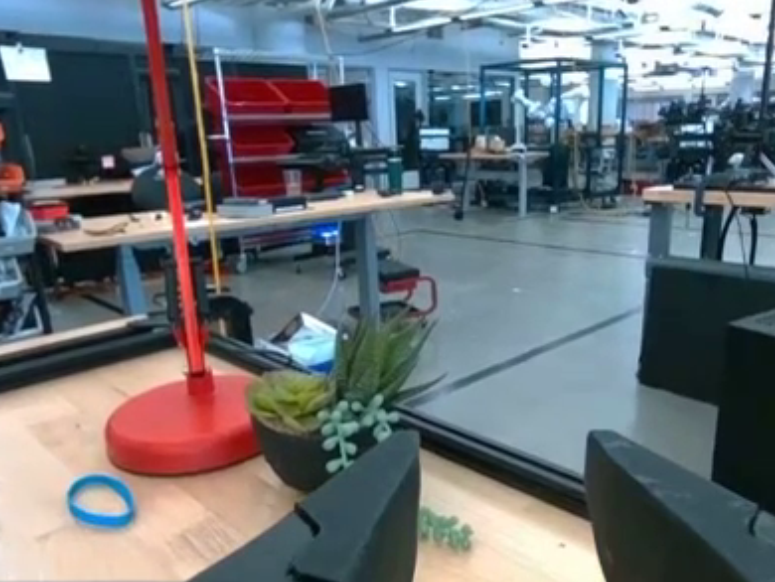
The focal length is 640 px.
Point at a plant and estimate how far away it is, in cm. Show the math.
Location: (287, 394)
Endpoints: (247, 403), (330, 403)
Apparent span = 330 - 247 = 83 px
True span ≈ 5.9 cm
Distance from the camera = focal length × true span / apparent span = 640 × 5.9 / 83 = 45.5 cm
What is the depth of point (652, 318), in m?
2.702
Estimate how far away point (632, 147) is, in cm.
490.9
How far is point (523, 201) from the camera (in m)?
5.063
